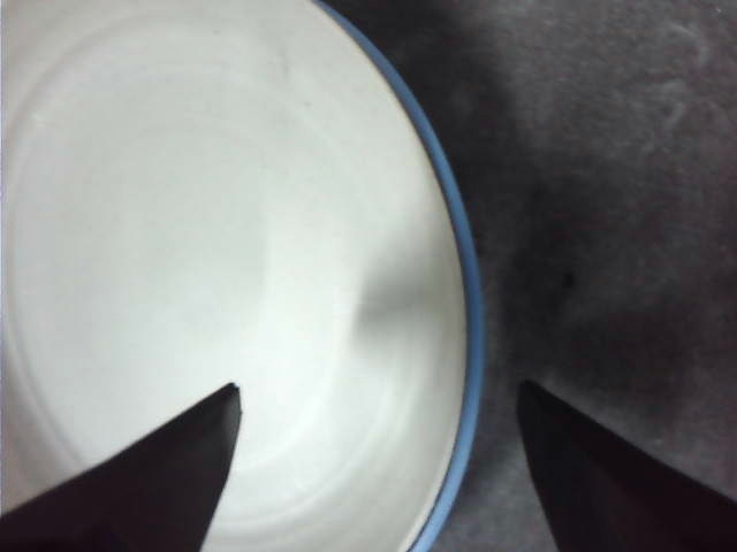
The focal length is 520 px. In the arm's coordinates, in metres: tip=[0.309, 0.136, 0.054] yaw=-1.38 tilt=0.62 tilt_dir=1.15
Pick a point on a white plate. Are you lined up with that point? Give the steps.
White plate: pixel (219, 230)
Where the gripper would land if lowered straight down: (414, 384)
Gap right in the image ≈ -0.069 m
Gap up in the image ≈ 0.042 m
Image right, in the arm's axes = (cos(yaw), sin(yaw)) = (cos(-1.38), sin(-1.38)) = (0.190, -0.982)
Image up, in the arm's axes = (-sin(yaw), cos(yaw)) = (0.982, 0.190)
Move = gap right × image right + gap up × image up = -0.069 × (0.190, -0.982) + 0.042 × (0.982, 0.190) = (0.028, 0.076) m
Goal = tip + move = (0.309, 0.136) + (0.028, 0.076) = (0.337, 0.212) m
Distance to move = √(0.028² + 0.076²) = 0.081 m
Lined up (within 0.02 m)? 0.081 ≥ 0.02, so no
